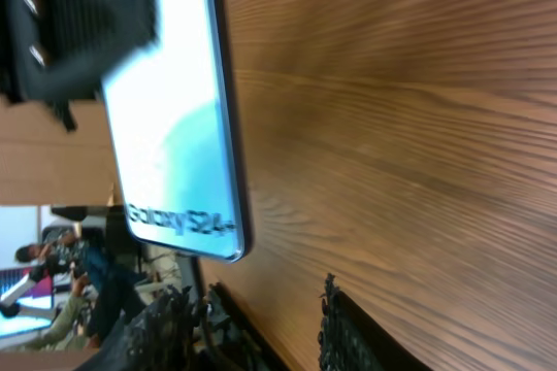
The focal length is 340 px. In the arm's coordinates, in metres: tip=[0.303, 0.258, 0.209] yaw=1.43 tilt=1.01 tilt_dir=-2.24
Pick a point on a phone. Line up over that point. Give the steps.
Phone: pixel (168, 89)
Where the gripper would land: (525, 238)
Error right in the image ≈ -0.039 m
Error up in the image ≈ 0.068 m
Image right, in the arm's axes = (cos(yaw), sin(yaw)) = (cos(1.43), sin(1.43)) = (0.140, 0.990)
Image up, in the arm's axes = (-sin(yaw), cos(yaw)) = (-0.990, 0.140)
Move = error right × image right + error up × image up = -0.039 × (0.140, 0.990) + 0.068 × (-0.990, 0.140) = (-0.073, -0.029) m
Target = tip + move = (0.303, 0.258) + (-0.073, -0.029) = (0.230, 0.229) m
Length of the move = √((-0.073)² + (-0.029)²) = 0.079 m
Already lined up (within 0.02 m)? 0.079 ≥ 0.02, so no
